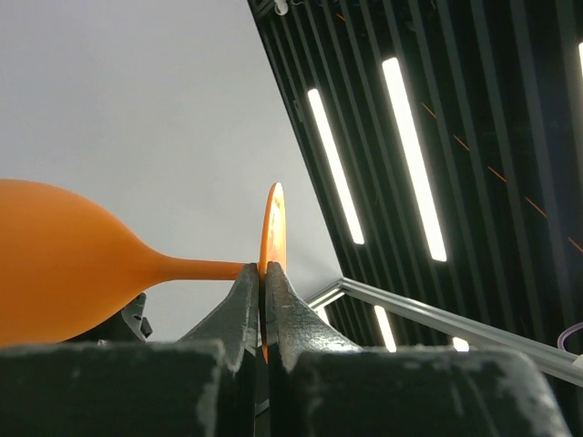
[request] Please report the distance between the lens and the spot at (322, 264). Tell me briefly.
[reply] Roughly 1.08 m from the viewpoint.
[request] What's the front-to-back distance from the spot at (17, 149) to the spot at (505, 55), relative to the camera? Tell me briefly.
[reply] Close to 0.90 m.
[request] How much extra distance from the camera does the spot at (405, 55) have compared with the spot at (579, 306)? Tell me briefly.
[reply] About 0.28 m.
[request] Which one's nearer, the spot at (368, 53) or the spot at (419, 288)? Answer in a sentence.
[reply] It's the spot at (368, 53).
[request] Distance, the spot at (322, 264) to the spot at (419, 288)? Tell me briefly.
[reply] Around 1.75 m, point to point.
